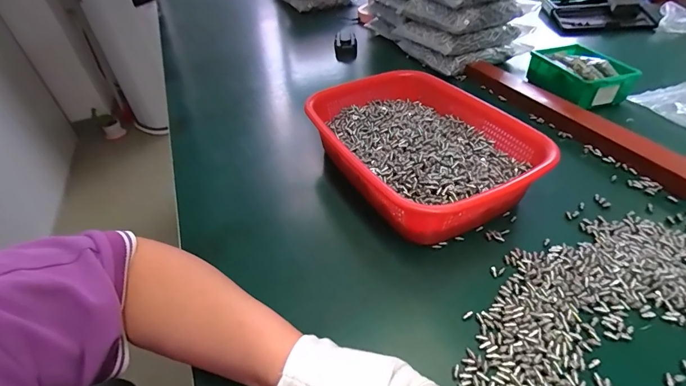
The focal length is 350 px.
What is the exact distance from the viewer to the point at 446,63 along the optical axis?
677mm

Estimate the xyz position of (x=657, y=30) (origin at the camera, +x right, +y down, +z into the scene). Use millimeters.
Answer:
(725, -375, 805)

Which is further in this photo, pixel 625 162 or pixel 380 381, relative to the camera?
pixel 625 162

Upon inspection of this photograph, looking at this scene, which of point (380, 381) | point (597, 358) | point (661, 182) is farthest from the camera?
point (661, 182)

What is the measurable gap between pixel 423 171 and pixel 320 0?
95.0 cm

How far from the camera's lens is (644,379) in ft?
0.858

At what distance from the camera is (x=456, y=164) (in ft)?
1.311

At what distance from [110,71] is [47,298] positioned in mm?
1826

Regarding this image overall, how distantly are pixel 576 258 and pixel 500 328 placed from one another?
11.7 centimetres

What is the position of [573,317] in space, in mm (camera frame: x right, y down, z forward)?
(198, 106, 299)

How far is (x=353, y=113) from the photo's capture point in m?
0.504

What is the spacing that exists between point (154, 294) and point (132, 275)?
0.029 meters

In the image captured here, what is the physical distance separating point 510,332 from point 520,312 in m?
0.024

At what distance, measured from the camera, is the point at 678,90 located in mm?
593

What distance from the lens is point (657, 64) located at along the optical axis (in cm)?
80.5

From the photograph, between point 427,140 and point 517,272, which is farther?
point 427,140

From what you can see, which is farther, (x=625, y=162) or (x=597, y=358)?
(x=625, y=162)

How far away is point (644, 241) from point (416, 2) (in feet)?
1.871

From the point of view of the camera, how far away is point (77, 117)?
176.1 centimetres

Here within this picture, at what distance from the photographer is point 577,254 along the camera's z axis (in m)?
0.346

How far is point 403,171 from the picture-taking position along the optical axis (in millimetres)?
395

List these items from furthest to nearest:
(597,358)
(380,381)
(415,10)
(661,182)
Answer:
(415,10), (661,182), (597,358), (380,381)

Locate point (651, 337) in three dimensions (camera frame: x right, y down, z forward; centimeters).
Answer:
(25.2, 11.8, 28.5)
